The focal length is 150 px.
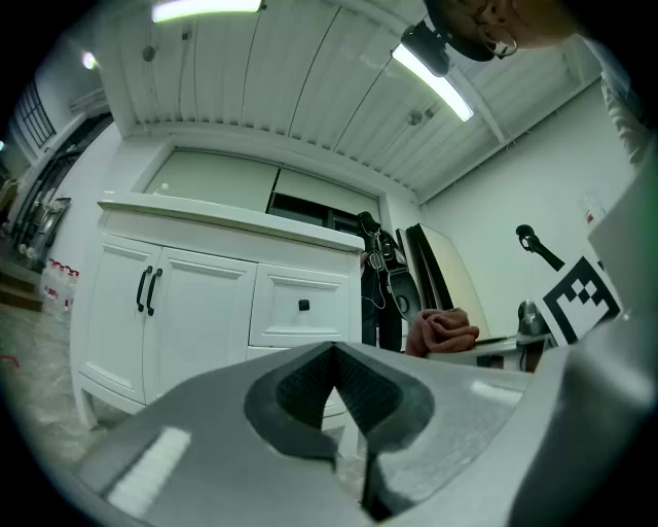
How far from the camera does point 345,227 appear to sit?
85.96 inches

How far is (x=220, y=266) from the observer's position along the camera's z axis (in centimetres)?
37.3

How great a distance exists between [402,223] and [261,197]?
2071 mm

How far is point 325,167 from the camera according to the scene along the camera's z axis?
208.1 cm

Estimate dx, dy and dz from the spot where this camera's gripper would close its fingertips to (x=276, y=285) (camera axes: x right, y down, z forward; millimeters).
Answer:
(-160, 8, 314)

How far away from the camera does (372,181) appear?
2.316 m

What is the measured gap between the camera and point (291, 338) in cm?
39.5

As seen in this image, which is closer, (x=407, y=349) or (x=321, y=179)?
(x=407, y=349)

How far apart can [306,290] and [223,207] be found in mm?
351

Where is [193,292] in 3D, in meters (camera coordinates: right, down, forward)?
(-0.357, 0.075, 0.327)

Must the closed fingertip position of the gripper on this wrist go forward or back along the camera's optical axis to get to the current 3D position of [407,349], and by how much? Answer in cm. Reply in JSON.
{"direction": "forward", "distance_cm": 3.6}

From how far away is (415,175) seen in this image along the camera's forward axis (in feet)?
7.431

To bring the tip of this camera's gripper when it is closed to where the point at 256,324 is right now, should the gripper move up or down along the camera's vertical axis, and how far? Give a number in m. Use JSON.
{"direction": "down", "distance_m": 0.106}

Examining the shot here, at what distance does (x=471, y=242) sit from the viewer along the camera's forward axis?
187.0cm

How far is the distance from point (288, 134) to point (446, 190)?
277.7 cm

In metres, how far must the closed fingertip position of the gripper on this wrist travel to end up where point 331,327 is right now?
0.371

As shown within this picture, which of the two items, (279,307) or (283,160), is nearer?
(279,307)

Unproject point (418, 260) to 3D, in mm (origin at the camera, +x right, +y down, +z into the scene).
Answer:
(1175, -44, 1868)

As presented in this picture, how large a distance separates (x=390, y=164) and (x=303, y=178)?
1.405 m

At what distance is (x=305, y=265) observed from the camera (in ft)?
1.574

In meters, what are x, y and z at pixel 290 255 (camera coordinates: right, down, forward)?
(-0.121, -0.026, 0.469)

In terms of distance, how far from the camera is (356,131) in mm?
1705

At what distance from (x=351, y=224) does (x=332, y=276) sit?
6.123 feet

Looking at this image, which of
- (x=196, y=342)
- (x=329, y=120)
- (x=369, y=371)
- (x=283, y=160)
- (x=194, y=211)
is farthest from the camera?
(x=283, y=160)

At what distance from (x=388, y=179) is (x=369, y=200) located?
52.4cm

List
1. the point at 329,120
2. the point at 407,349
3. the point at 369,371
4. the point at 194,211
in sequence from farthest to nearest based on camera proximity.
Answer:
the point at 329,120, the point at 194,211, the point at 407,349, the point at 369,371

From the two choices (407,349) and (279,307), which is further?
(279,307)
